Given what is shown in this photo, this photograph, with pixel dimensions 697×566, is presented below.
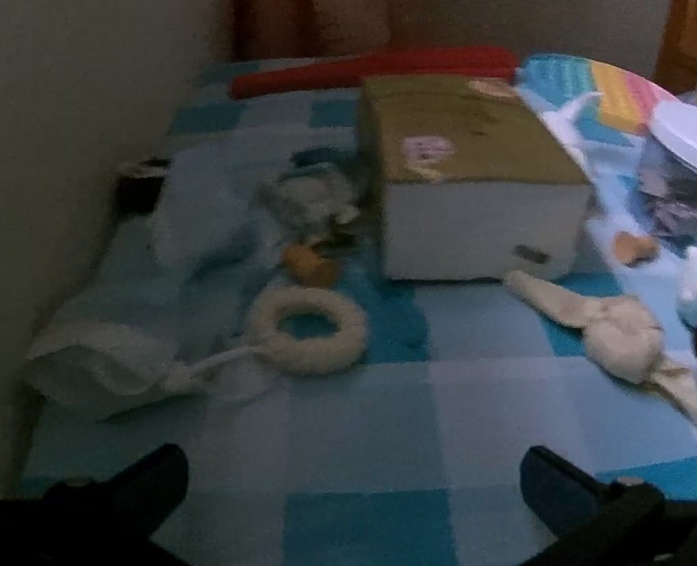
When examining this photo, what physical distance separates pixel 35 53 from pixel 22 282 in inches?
4.01

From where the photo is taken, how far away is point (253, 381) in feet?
0.624

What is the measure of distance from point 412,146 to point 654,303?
14.5cm

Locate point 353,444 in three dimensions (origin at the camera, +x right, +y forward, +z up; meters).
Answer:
(0.002, 0.170, -0.056)

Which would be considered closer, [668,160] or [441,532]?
[441,532]

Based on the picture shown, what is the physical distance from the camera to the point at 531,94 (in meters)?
0.442

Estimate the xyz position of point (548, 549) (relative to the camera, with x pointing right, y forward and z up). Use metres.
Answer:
(0.031, 0.066, -0.040)

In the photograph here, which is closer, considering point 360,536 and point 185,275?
point 360,536

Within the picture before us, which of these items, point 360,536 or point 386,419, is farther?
point 386,419

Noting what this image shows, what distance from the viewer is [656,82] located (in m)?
1.020

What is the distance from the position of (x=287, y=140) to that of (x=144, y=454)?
0.246 metres

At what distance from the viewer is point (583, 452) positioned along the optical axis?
6.48 inches

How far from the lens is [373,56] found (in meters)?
0.446

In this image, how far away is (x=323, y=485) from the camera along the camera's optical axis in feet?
0.517

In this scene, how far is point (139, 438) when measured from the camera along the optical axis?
0.169m

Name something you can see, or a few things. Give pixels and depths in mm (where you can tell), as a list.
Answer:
- gold-topped tissue pack [471,172]: 197 mm
- blue checked bedsheet [362,417]: 178 mm
- cream rope ring [307,329]

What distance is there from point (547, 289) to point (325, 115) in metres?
0.237

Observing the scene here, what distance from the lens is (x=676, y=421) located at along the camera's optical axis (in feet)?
0.564
